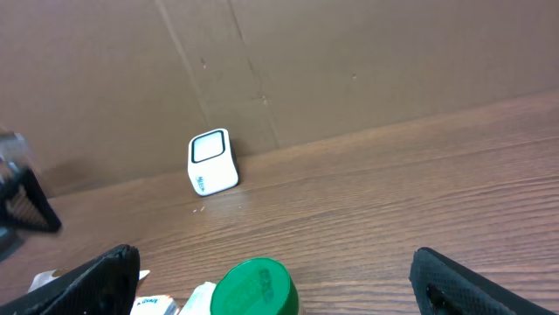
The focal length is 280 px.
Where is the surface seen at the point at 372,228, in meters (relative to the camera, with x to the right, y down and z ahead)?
(0.119, 0.090, 0.352)

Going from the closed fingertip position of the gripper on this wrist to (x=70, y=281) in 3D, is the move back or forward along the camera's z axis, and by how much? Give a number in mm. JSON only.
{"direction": "back", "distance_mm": 28}

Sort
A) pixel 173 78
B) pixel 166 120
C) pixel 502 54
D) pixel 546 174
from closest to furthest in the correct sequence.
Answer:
pixel 546 174
pixel 502 54
pixel 173 78
pixel 166 120

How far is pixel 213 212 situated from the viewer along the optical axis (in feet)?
1.652

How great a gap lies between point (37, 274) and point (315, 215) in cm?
49.9

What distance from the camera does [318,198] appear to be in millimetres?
443

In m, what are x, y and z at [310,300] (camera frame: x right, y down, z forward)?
(0.035, 0.148, 0.290)

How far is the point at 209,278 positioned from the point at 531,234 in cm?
35.8

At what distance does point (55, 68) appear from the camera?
2.196 feet

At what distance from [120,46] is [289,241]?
0.554m

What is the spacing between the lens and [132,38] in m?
0.600

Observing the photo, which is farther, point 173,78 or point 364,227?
point 173,78

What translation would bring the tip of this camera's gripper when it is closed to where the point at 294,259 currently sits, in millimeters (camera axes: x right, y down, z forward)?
(22, 91, 252)

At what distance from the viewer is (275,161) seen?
24.07 inches

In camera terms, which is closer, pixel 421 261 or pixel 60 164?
pixel 421 261

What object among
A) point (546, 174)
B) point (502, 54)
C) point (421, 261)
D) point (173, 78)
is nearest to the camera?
point (421, 261)

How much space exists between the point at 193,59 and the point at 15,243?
1.870 feet

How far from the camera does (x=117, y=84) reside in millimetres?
660

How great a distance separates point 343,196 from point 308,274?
0.478 ft

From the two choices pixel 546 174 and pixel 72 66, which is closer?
pixel 546 174

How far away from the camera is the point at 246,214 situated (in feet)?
1.519

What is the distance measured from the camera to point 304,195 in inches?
18.17

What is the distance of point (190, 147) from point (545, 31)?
0.671m

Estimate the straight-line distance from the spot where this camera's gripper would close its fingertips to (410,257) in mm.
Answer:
258

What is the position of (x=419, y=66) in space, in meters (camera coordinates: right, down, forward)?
(0.269, -0.170, 0.532)

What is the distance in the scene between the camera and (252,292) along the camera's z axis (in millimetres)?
218

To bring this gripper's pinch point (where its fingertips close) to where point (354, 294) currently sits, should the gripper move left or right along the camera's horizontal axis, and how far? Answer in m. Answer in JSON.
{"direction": "right", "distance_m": 0.077}
